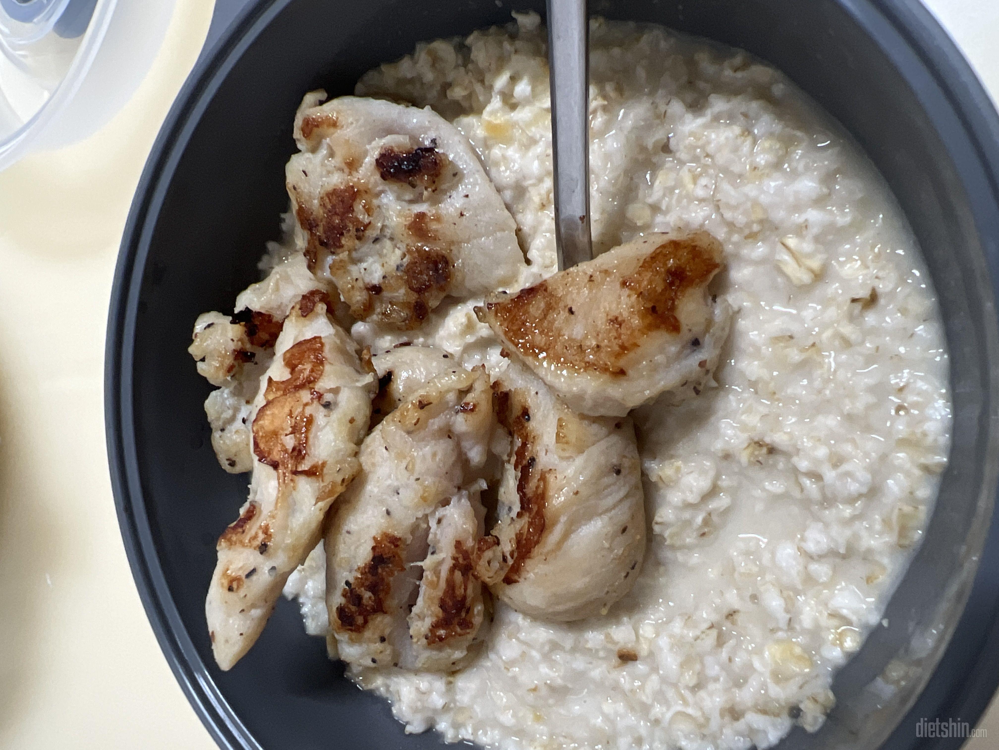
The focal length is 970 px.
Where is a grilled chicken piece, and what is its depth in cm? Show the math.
Position in the image: (289, 472)
Endpoints: (226, 667), (337, 325)
Span in pixels = √((337 − 226)² + (667 − 325)²) = 360 px
True span ≈ 7.0 cm
Depth = focal length × true span / span in pixels = 970 × 7.0 / 360 = 18.9 cm
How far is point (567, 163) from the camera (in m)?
0.183
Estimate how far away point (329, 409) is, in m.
0.190
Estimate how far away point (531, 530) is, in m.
0.190
